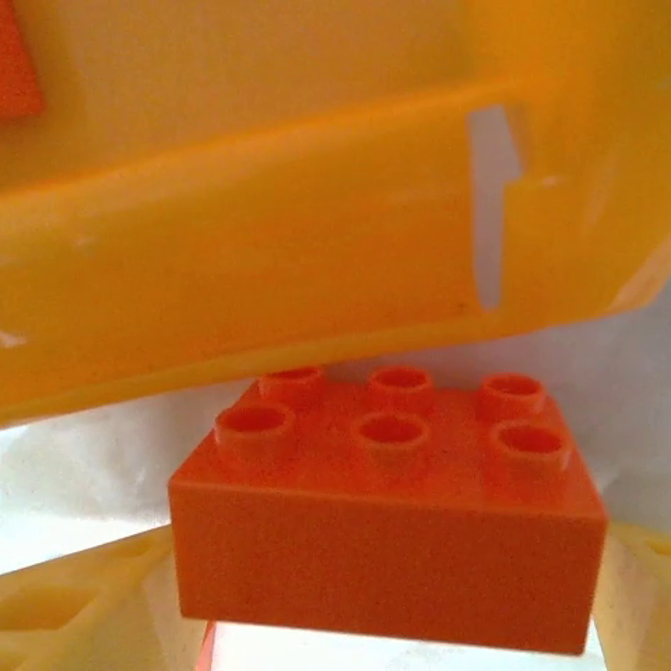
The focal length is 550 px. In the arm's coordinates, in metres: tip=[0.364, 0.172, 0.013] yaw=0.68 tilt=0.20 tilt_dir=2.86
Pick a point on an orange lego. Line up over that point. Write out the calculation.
Orange lego: at (394, 503)
Going straight down, the gripper lands at: (403, 534)
Error right in the image ~ 0.003 m
Error up in the image ~ 0.027 m
Image right, in the arm's axes = (cos(yaw), sin(yaw)) = (cos(0.68), sin(0.68)) = (0.778, 0.629)
Image up, in the arm's axes = (-sin(yaw), cos(yaw)) = (-0.629, 0.778)
Move = error right * image right + error up * image up = 0.003 * (0.778, 0.629) + 0.027 * (-0.629, 0.778) = (-0.015, 0.023) m
Target = tip + move = (0.364, 0.172) + (-0.015, 0.023) = (0.349, 0.195) m
Distance to move = sqrt((-0.015)**2 + 0.023**2) = 0.027 m
Already lined up (within 0.02 m)? 0.027 >= 0.02, so no
